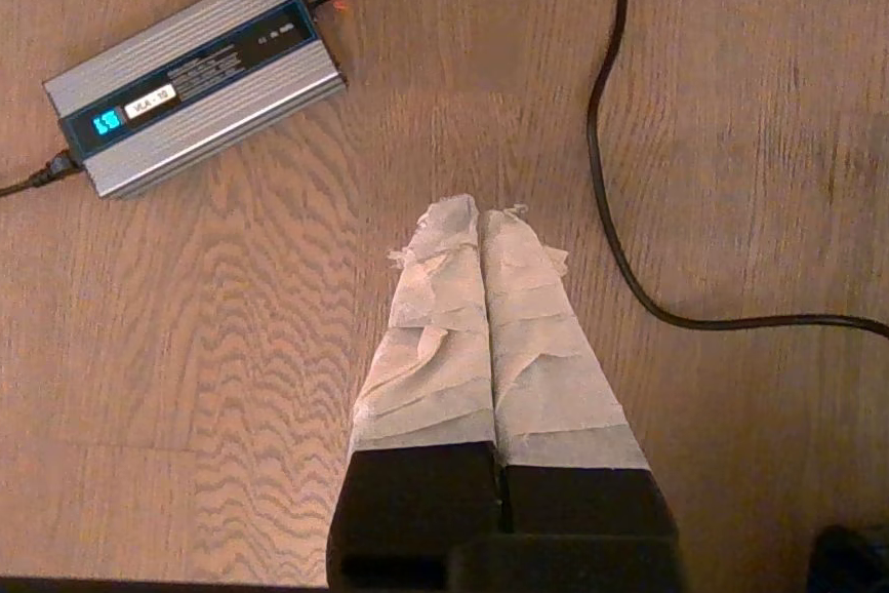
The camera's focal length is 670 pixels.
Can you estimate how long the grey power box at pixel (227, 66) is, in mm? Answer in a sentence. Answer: The maximum extent of the grey power box at pixel (227, 66) is roughly 218 mm.
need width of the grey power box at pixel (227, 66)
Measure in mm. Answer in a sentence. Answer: The grey power box at pixel (227, 66) has a width of 109 mm.
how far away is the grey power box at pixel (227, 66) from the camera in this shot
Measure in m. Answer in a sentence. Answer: In camera coordinates, the grey power box at pixel (227, 66) has a depth of 0.532 m.
